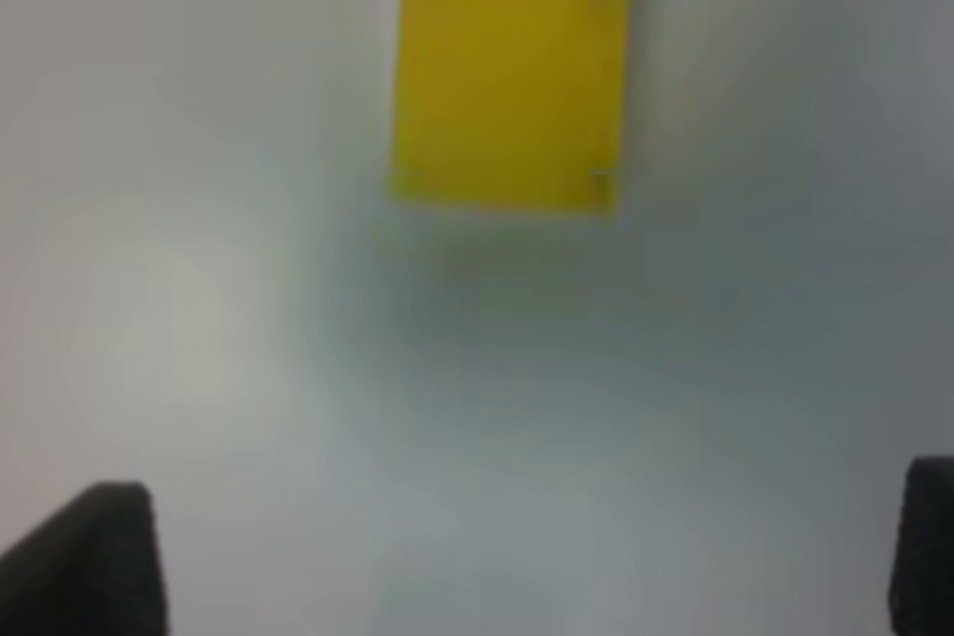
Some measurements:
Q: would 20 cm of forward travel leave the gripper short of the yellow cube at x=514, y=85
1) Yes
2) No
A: 2
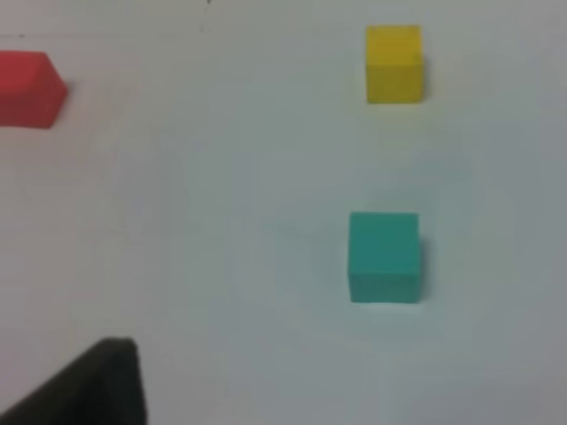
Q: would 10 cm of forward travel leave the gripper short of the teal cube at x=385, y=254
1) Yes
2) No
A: 1
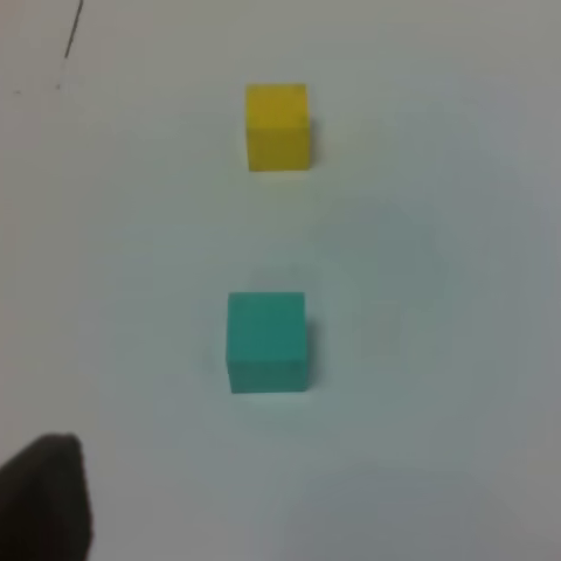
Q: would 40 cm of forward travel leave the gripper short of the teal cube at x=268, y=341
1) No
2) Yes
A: 1
